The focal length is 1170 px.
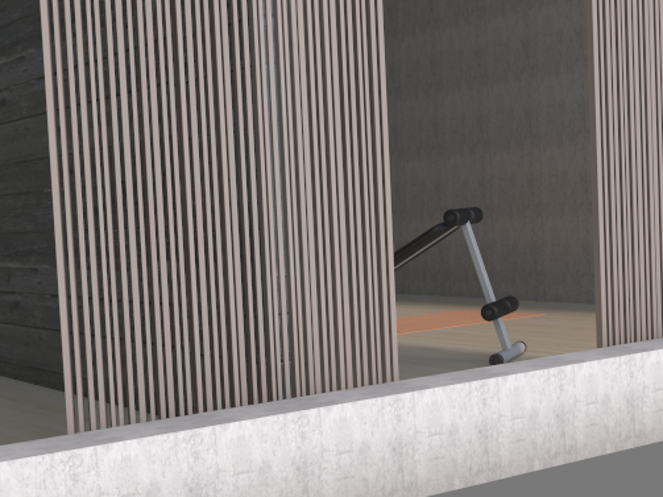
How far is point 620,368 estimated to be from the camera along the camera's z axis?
389 centimetres

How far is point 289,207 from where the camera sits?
3.34 metres

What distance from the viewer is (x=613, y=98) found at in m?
4.18

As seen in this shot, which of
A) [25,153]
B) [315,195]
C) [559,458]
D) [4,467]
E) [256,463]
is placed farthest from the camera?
[25,153]

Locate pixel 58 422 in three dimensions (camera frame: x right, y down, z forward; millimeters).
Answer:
(-1077, 687, 4534)

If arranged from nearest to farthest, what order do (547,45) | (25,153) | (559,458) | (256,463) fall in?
(256,463), (559,458), (25,153), (547,45)

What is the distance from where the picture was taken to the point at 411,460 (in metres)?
3.35

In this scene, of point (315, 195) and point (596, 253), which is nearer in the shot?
point (315, 195)

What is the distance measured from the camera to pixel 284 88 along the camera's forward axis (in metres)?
3.33

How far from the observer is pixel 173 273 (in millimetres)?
3115

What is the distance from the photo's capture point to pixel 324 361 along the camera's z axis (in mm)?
3423

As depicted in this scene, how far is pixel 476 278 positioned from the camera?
9.26m

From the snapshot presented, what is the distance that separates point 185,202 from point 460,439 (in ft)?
3.55

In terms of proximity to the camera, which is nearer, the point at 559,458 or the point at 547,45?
the point at 559,458

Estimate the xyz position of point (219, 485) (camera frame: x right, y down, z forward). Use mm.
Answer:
(-286, 607, 2958)

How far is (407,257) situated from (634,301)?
5.74ft

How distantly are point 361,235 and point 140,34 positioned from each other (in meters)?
0.94

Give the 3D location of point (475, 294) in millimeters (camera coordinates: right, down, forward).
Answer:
(1121, 365, 9277)

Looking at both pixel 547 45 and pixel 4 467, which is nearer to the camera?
pixel 4 467

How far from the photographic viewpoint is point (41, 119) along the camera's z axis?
532 cm

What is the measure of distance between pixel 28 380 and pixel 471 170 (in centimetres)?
458

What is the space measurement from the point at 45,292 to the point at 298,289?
2.40 m

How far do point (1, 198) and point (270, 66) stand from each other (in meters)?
2.89
